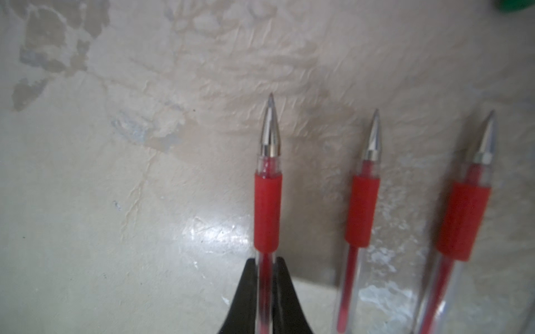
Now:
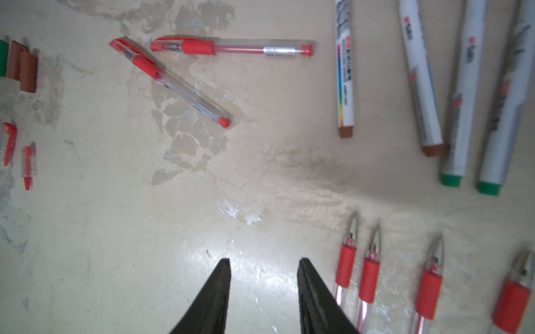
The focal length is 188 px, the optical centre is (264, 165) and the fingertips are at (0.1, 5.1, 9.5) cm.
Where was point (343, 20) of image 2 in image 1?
out of view
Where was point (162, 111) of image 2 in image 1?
out of view
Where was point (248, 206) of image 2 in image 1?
[160, 120]
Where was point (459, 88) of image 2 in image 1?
out of view
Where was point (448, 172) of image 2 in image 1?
out of view
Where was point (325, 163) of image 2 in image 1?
[279, 13]
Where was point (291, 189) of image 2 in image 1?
[224, 76]
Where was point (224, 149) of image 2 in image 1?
[107, 24]
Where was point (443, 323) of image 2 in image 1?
[479, 263]
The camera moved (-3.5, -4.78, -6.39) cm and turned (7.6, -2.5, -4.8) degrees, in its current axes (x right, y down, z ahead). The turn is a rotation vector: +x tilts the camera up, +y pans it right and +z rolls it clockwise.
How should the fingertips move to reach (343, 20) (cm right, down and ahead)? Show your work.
In image 1: out of view, so can't triangulate
Depth ≈ 13.9 cm
Right of the camera ≈ 5.8 cm
Down from the camera ≈ -10.0 cm
From the fingertips = (right, down, depth) - fingertips = (5.8, -10.0, 13.9) - (0.1, 5.1, 9.5) = (5.7, -15.1, 4.4) cm
Between the fingers? no
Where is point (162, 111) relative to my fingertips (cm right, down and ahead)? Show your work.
In image 1: out of view, so can't triangulate
Depth ≈ 18.9 cm
Right of the camera ≈ -10.2 cm
Down from the camera ≈ -5.1 cm
From the fingertips = (right, down, depth) - fingertips = (-10.2, -5.1, 18.9) - (0.1, 5.1, 9.5) = (-10.3, -10.2, 9.4) cm
Between the fingers? no
